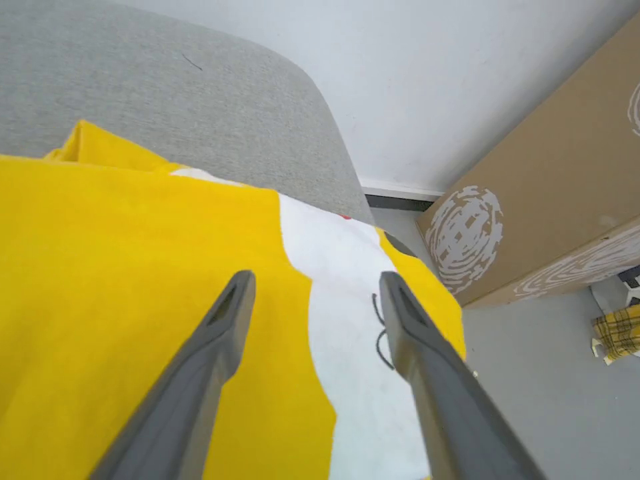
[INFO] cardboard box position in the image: x=560, y=167
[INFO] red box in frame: NO
